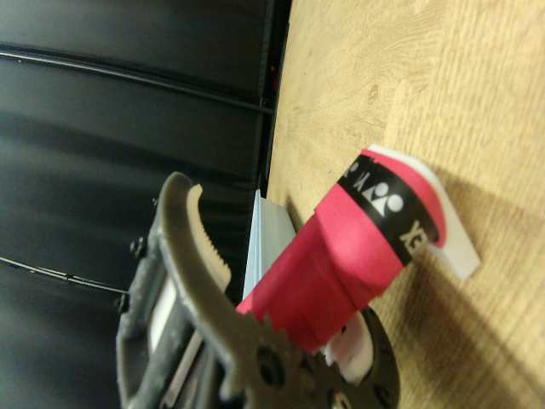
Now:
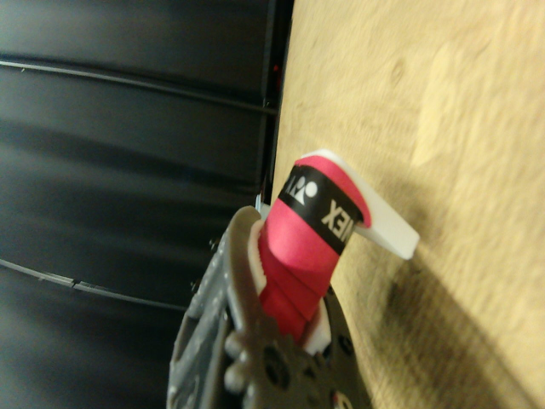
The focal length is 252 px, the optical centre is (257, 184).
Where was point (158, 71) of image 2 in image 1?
[157, 67]
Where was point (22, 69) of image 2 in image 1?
[19, 59]
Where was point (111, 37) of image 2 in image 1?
[110, 33]
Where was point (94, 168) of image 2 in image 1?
[91, 160]
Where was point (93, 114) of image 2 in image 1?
[90, 107]
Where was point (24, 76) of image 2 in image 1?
[21, 66]
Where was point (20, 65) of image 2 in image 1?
[17, 55]
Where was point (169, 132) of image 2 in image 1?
[166, 128]
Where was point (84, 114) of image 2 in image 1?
[82, 107]
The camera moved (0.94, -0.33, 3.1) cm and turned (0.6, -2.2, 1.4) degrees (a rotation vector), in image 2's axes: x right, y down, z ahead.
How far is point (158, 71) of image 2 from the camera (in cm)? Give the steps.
In image 1: (157, 67)
Lens distortion: small
Without the rotation = (157, 67) rotated by (-0.6, 2.2, -1.4) degrees = (166, 74)
Shift in x = 166 - 158 = 8 px, too small to triangulate
Depth by eye ≈ 68.5 cm
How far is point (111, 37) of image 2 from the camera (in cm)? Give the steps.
In image 1: (110, 33)
Lens distortion: small
Without the rotation = (110, 33) rotated by (-0.6, 2.2, -1.4) degrees = (120, 43)
Shift in x = 120 - 111 = 9 px, too small to triangulate
Depth by eye ≈ 67.3 cm
